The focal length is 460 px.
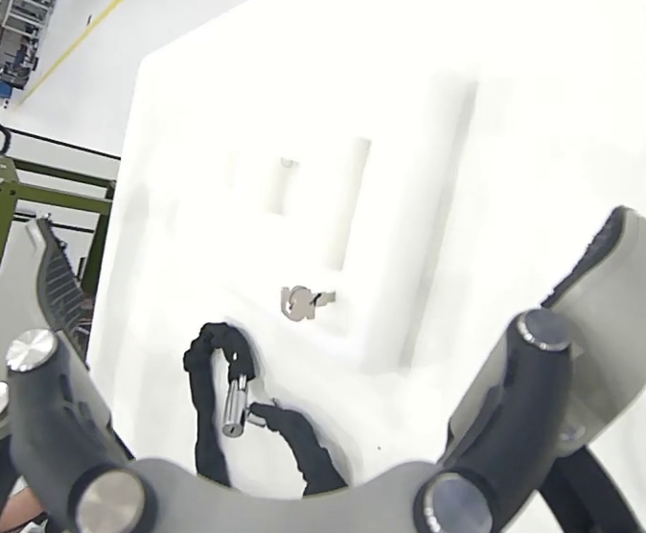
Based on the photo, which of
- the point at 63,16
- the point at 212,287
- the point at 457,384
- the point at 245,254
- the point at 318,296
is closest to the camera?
the point at 457,384

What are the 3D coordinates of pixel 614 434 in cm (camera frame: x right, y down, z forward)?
(14.0, 8.1, 23.2)

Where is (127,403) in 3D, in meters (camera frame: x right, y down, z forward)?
(-0.276, 0.191, 0.658)

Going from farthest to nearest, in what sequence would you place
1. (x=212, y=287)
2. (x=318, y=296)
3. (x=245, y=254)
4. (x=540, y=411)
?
(x=212, y=287) → (x=245, y=254) → (x=318, y=296) → (x=540, y=411)

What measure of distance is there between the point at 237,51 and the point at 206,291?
288 mm

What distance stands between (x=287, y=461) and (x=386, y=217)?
9.22 inches

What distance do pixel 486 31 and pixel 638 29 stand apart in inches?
3.51

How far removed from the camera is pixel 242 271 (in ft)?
1.325

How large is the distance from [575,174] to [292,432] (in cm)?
27.2

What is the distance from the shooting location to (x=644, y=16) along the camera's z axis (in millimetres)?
217

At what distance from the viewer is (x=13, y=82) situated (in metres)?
5.308

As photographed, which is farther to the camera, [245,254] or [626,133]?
[245,254]

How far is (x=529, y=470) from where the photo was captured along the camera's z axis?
68 millimetres

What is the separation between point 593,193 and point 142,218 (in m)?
0.613

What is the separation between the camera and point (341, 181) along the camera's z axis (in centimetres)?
33.1

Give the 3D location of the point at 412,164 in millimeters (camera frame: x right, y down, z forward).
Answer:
(55, -64, 288)

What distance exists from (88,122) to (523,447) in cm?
381.9

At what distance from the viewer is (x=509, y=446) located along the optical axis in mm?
69

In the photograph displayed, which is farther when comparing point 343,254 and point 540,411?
point 343,254

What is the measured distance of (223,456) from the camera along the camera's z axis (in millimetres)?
468

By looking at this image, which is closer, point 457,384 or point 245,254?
point 457,384

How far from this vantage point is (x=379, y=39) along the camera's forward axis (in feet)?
1.152

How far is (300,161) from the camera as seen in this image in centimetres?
37.0
